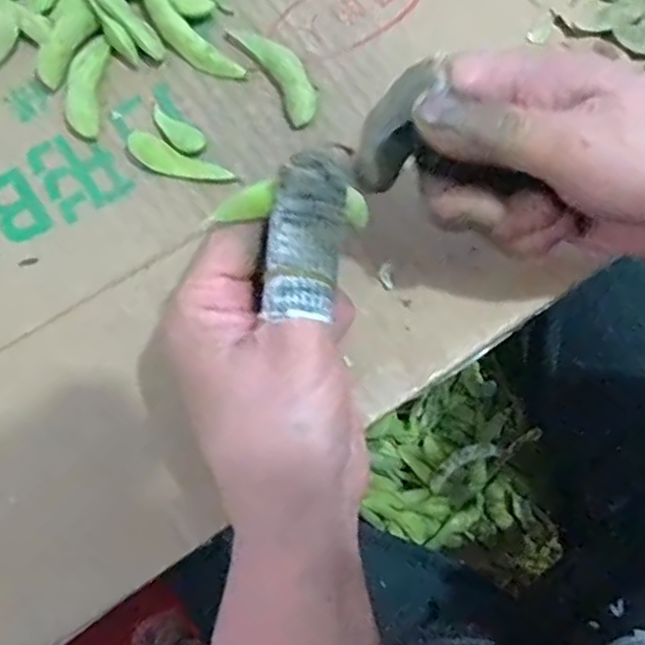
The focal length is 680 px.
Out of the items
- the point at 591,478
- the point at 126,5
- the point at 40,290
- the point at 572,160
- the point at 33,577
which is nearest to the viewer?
the point at 572,160

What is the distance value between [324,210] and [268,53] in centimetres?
15.4

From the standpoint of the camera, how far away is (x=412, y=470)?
1.741ft

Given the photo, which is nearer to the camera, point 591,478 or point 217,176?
point 217,176

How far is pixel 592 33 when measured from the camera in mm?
344

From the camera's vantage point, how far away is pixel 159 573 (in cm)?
26.7

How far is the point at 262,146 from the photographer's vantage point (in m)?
0.329

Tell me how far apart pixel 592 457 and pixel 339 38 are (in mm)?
352

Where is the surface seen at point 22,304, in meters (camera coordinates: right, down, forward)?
(-0.130, -0.007, 0.300)

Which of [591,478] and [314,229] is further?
[591,478]

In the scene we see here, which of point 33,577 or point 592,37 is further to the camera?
point 592,37

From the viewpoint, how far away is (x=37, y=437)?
0.918 ft

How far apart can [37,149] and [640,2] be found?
1.010 feet

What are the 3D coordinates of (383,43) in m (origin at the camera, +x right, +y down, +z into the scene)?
(0.031, -0.141, 0.347)

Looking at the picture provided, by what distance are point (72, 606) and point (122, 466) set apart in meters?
0.055

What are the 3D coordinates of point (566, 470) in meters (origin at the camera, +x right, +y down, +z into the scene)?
(0.191, 0.115, 0.517)

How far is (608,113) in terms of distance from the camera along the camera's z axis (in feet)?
0.697

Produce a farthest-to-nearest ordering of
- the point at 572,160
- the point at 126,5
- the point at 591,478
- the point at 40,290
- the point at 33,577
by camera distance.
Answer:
the point at 591,478
the point at 126,5
the point at 40,290
the point at 33,577
the point at 572,160

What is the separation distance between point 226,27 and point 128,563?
256 mm

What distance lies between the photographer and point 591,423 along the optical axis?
504 mm

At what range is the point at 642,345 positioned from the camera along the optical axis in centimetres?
47.6

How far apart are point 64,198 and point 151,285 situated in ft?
0.194

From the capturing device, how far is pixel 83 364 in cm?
29.2
